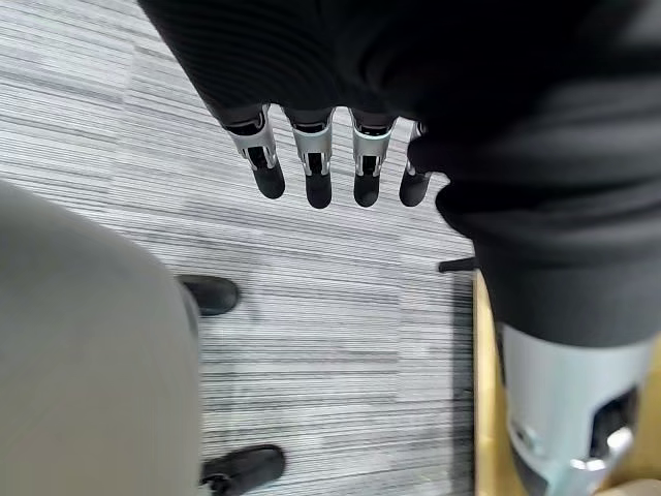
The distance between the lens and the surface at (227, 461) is 19.7 inches.
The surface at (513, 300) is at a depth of 2.5 inches.
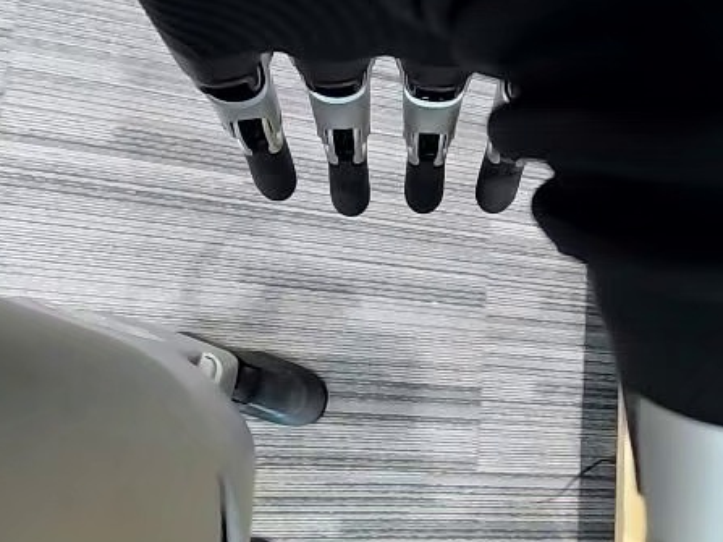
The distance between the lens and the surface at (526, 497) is 22.1 inches.
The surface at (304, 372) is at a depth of 20.6 inches.
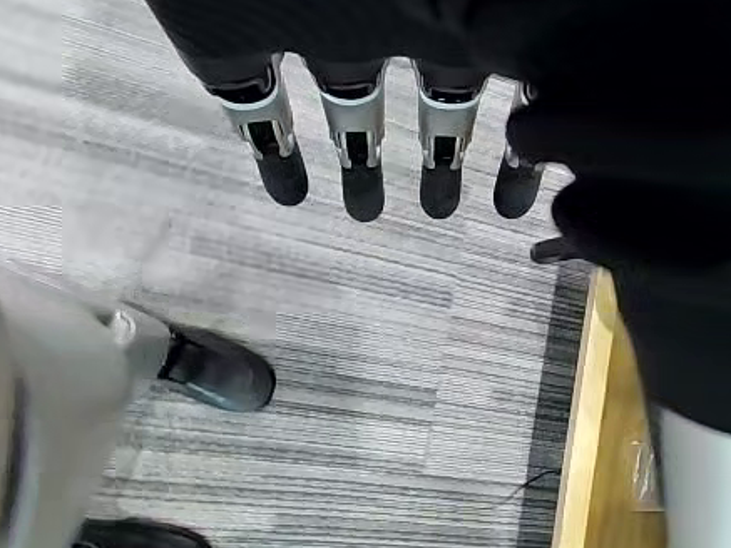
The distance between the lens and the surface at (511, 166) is 6.8 inches.
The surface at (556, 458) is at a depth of 23.7 inches.
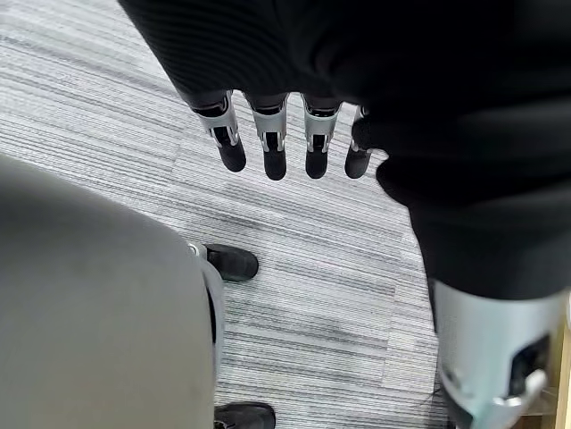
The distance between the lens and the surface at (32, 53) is 19.3 inches.
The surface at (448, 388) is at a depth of 3.2 inches.
